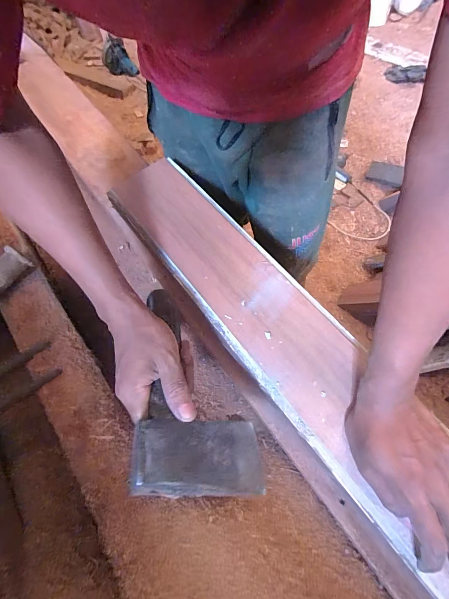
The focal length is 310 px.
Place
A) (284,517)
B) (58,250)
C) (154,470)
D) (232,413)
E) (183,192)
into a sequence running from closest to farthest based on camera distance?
1. (154,470)
2. (58,250)
3. (284,517)
4. (232,413)
5. (183,192)

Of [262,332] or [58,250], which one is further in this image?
[262,332]

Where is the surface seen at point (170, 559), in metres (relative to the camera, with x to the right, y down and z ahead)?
(-0.050, 0.244, 0.295)

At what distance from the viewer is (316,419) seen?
360 millimetres

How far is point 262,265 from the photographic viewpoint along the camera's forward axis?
45.9 cm

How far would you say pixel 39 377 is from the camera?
391 millimetres

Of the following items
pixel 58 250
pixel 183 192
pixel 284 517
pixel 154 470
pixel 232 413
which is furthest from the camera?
pixel 183 192

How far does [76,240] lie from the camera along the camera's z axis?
0.320 meters

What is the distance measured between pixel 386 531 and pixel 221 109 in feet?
1.879

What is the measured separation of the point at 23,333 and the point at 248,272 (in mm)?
321

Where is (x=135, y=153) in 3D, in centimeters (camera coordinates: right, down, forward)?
(-19.3, -31.4, 67.9)

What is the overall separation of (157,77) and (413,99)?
8.301 feet

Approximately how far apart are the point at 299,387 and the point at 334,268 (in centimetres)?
111.9

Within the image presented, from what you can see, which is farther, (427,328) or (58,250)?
(58,250)

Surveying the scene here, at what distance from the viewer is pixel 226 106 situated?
1.564 ft

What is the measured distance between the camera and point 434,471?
11.57 inches

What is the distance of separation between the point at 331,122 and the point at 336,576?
59.8 centimetres

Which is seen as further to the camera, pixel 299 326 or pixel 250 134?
pixel 250 134

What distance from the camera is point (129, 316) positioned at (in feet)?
1.052

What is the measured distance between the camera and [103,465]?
339 mm

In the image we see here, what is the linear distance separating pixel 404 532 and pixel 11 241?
662 millimetres

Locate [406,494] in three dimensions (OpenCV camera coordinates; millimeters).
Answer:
(165, 178, 286)

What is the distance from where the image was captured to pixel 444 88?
17.9cm
